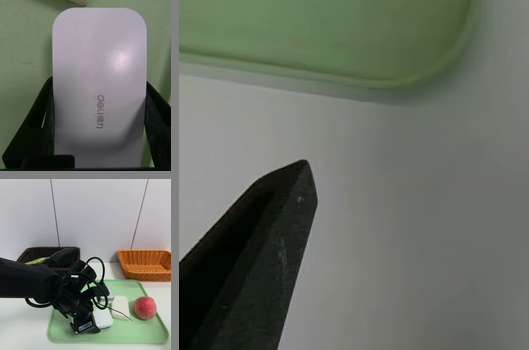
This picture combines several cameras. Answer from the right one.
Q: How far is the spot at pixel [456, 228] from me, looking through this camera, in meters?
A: 0.259
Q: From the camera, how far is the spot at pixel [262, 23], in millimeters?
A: 295
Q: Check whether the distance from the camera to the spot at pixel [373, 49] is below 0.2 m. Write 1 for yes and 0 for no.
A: 0
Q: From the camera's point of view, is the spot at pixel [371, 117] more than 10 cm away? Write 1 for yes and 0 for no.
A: 1
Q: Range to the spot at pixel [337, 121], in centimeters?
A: 28.1
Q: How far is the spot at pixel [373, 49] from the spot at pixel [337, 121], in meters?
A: 0.031
